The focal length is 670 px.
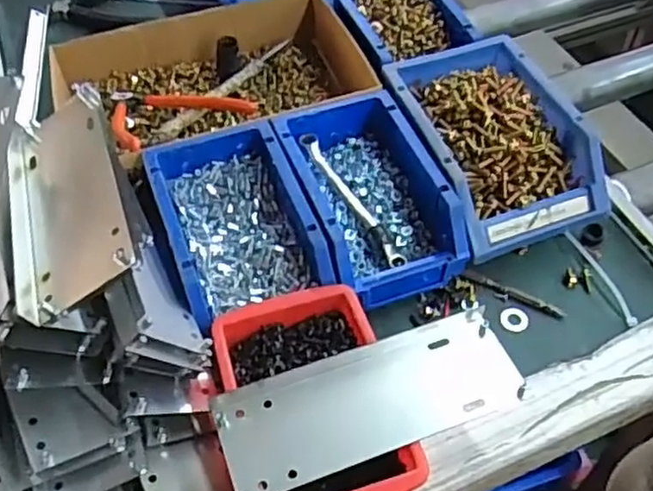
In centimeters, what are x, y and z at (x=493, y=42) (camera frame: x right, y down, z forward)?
(14.7, -17.8, 59.1)

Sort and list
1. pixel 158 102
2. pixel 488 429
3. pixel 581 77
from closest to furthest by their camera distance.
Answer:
pixel 488 429 < pixel 158 102 < pixel 581 77

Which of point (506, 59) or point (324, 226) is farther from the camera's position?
point (506, 59)

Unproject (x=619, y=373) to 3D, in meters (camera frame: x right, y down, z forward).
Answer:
(0.206, 0.090, 0.465)

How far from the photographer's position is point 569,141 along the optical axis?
0.530 meters

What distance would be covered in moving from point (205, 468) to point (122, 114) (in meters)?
0.318

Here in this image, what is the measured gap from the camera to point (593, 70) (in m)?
0.761

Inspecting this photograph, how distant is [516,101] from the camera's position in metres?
0.542

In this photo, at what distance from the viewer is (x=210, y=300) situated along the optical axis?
463 mm

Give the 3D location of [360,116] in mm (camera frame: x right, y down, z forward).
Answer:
(29, -109, 570)

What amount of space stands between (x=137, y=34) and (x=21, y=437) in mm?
394

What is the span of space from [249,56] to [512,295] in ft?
1.146

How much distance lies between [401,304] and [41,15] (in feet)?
1.731

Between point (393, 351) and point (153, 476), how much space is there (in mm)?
167

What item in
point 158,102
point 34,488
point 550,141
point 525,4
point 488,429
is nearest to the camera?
point 34,488

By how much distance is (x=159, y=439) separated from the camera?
1.397 ft

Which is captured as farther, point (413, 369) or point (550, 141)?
point (550, 141)

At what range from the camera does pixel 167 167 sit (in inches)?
21.40

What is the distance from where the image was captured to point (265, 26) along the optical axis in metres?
0.674

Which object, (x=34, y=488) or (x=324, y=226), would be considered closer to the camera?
(x=34, y=488)

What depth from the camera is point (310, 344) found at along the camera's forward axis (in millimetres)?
444

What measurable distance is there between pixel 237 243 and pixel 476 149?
0.198 meters

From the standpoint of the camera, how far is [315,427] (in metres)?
0.387
